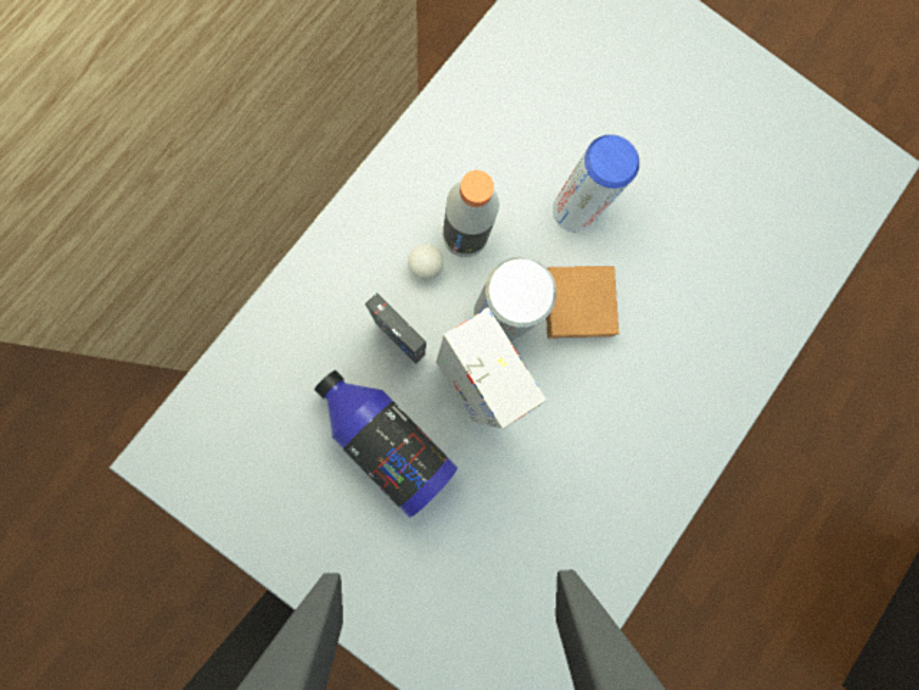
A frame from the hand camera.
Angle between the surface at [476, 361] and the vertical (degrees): 90°
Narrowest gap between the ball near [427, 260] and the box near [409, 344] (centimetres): 5.1 cm
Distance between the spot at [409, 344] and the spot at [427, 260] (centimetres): 12.8 cm
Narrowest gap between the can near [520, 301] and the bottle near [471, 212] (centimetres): 4.1 cm
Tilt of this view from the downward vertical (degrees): 8°
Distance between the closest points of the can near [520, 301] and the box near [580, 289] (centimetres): 1.6 cm
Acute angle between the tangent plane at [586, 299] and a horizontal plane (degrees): 0°
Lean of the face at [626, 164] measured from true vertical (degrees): 90°
